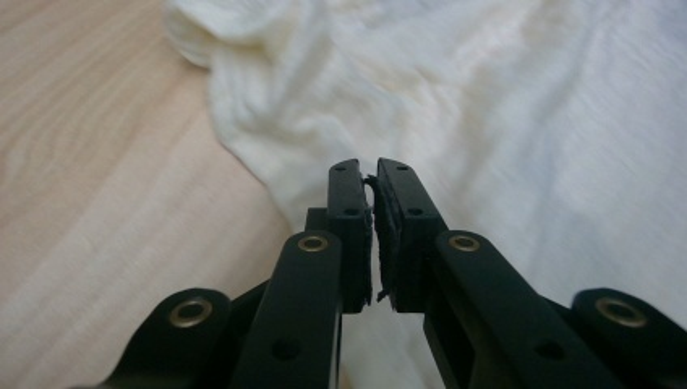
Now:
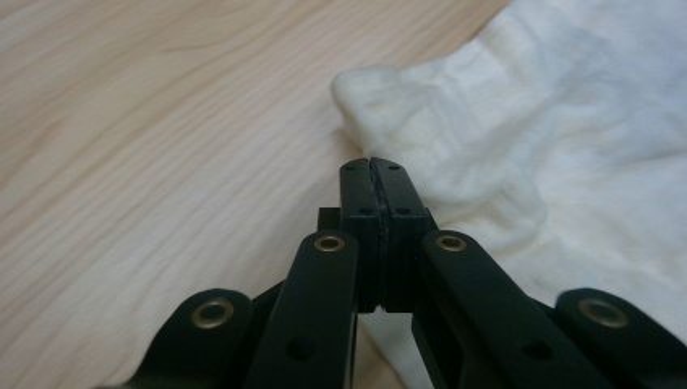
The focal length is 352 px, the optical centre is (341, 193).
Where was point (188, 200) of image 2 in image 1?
[50, 77]
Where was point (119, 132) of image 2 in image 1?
out of view
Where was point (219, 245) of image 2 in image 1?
[77, 106]
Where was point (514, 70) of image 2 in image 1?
out of view
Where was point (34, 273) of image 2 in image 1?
out of view
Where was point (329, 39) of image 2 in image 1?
out of view
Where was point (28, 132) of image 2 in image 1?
out of view
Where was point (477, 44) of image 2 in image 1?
out of view
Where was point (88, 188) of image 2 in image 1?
out of view
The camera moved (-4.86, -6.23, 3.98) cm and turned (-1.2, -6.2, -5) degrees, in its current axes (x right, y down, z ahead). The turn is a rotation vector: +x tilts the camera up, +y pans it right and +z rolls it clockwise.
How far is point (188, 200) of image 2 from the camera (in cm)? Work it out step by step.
In image 1: (50, 77)
Lens distortion: small
With the camera's turn undone = (50, 77) rotated by (1.2, 6.2, 5) degrees = (118, 56)
Parallax in y = 56 - 200 = -144 px
Pixels from centre = 56 - 193 = -137 px
Depth = (focal length × move down - pixels from centre × move ahead) / parallax = (352 × (-6.23) - (-137) × 3.98) / (-144) = (-2192.96 - (-545.26)) / (-144) = -1647.7 / (-144) = 11.4 cm
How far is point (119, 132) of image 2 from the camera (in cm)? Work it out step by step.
In image 1: out of view, so can't triangulate
Depth ≈ 12.0 cm
